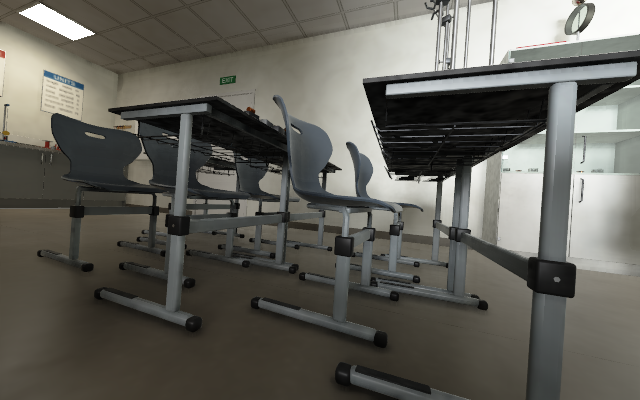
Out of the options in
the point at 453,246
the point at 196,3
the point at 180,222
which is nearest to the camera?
the point at 180,222

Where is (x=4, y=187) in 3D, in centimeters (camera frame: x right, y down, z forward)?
(-427.1, -16.9, 318.9)

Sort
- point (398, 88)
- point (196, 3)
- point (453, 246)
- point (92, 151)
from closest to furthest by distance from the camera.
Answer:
point (398, 88) → point (453, 246) → point (92, 151) → point (196, 3)

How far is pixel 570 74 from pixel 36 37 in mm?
6426

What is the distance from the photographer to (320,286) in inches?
44.75

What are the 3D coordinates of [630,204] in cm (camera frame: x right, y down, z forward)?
(239.4, 3.5, 181.6)

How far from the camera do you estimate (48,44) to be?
3.878m

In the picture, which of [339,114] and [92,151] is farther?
[339,114]

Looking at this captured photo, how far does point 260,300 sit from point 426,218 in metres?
2.370

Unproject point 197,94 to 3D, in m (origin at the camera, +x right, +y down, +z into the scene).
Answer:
(-2.096, -1.805, 4.030)

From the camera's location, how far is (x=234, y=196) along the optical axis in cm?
122.1

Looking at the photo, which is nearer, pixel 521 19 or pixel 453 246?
pixel 453 246

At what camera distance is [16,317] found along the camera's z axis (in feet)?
2.315

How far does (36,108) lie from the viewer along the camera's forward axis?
12.466 feet

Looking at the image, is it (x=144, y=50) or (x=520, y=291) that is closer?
(x=520, y=291)

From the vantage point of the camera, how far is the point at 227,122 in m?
0.794

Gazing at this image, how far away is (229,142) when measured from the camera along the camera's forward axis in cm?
120.6

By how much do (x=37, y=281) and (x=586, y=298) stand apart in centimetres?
257.6

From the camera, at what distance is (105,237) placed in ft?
6.185

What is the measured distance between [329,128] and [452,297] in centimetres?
259.5

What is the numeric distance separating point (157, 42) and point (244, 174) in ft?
11.380

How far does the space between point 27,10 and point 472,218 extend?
6.252m

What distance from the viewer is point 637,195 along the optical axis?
1804mm
